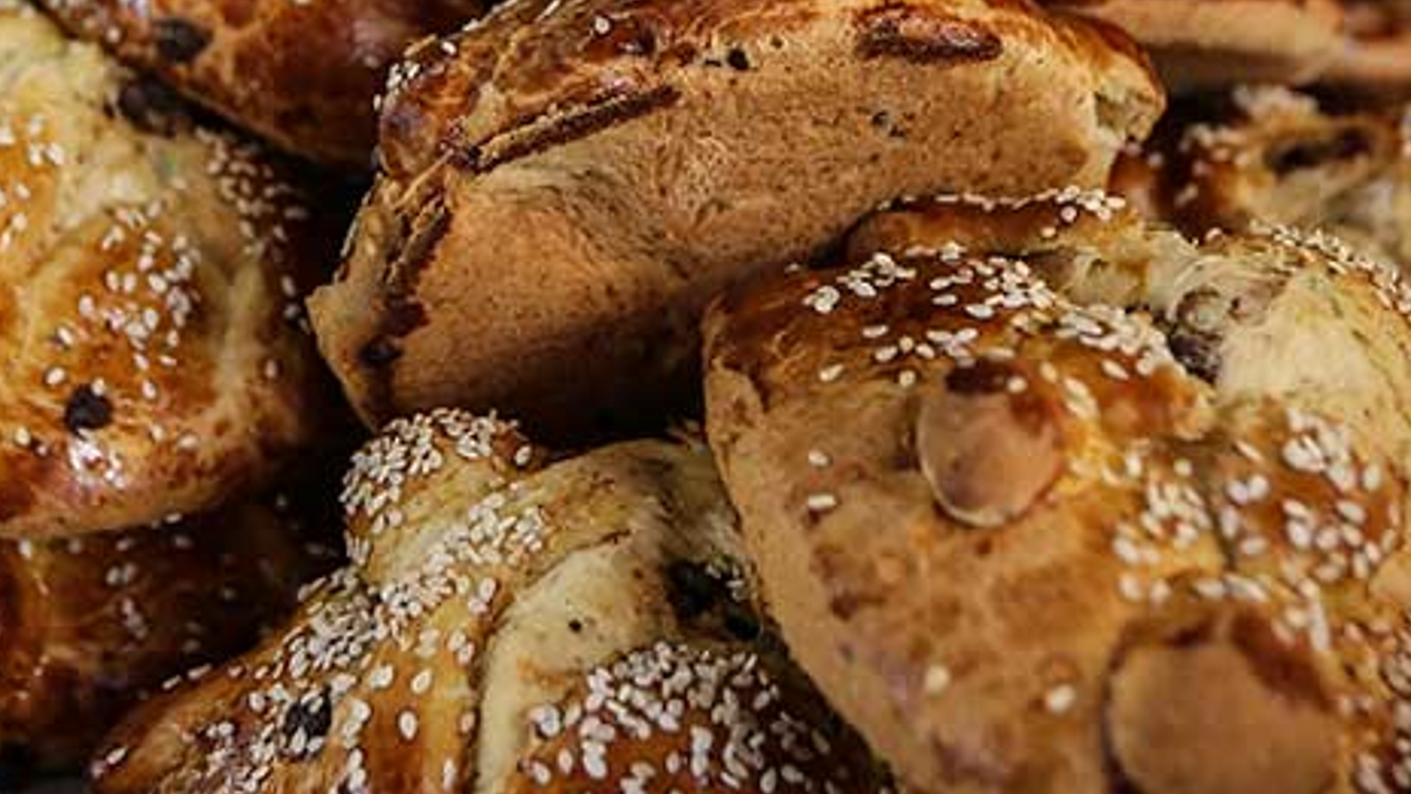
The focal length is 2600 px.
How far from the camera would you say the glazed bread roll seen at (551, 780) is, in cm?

37.4 centimetres.

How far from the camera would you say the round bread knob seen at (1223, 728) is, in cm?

33.0 centimetres.

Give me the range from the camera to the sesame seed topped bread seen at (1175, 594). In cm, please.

34.0 centimetres.

